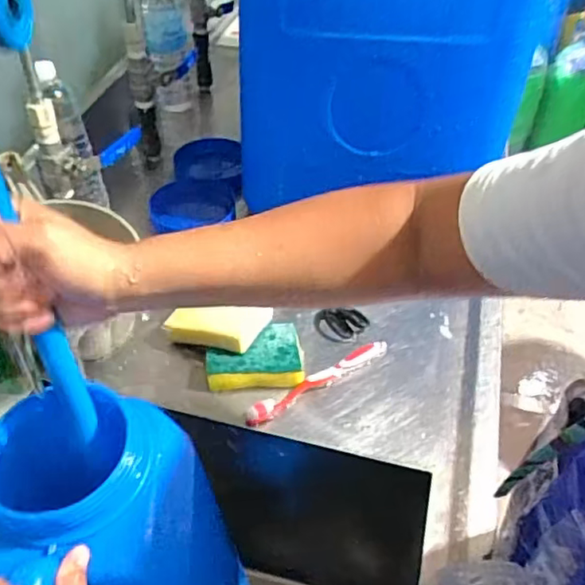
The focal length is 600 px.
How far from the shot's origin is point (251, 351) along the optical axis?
0.65 metres

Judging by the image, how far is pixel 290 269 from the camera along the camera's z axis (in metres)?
0.42

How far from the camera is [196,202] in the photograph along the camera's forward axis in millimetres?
865

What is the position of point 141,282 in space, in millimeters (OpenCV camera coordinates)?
(-98, -6, 388)

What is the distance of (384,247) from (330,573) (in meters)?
0.56

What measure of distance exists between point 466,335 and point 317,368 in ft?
0.57

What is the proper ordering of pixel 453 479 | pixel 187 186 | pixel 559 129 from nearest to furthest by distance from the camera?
pixel 453 479
pixel 187 186
pixel 559 129

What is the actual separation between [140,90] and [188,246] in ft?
1.81

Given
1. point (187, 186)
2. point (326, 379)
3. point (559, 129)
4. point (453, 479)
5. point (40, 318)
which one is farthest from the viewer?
point (559, 129)

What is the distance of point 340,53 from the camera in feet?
2.21

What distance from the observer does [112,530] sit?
0.39 meters

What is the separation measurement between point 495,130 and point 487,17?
0.12 meters

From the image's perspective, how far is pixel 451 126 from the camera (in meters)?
0.73

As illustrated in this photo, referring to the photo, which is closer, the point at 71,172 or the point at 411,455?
the point at 411,455

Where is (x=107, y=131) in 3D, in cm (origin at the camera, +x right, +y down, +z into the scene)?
(-27.0, -23.1, 89.3)

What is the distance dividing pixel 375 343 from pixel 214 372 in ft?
0.61

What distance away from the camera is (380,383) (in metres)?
0.65

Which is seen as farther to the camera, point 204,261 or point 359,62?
point 359,62

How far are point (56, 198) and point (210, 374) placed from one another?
27.8cm

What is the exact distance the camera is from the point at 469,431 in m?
0.61

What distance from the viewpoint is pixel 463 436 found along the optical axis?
0.60 m

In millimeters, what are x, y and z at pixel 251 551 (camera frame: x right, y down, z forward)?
(-56, 358, 796)

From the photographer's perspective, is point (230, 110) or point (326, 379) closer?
point (326, 379)
